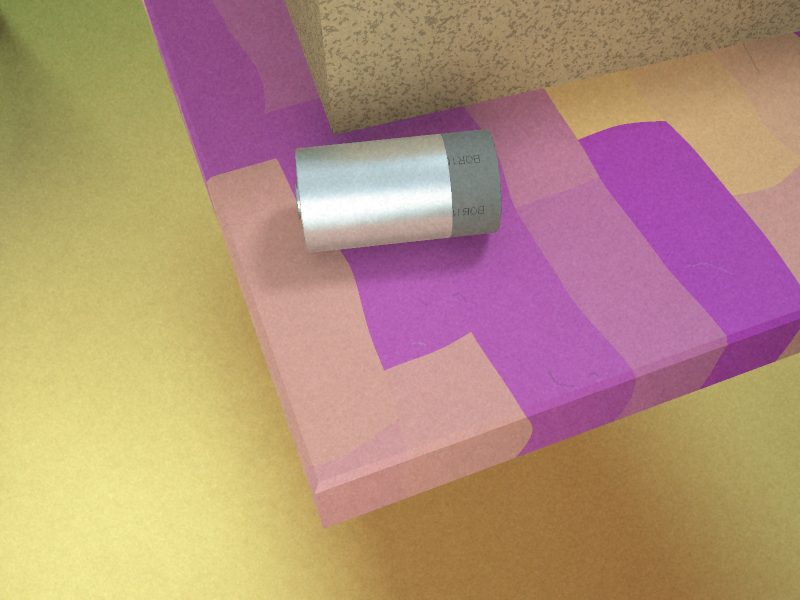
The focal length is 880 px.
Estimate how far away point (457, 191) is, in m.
0.26
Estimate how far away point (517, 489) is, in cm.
105.0
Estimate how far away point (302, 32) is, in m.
0.33
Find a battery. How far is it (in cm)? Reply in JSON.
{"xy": [398, 190], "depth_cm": 26.2}
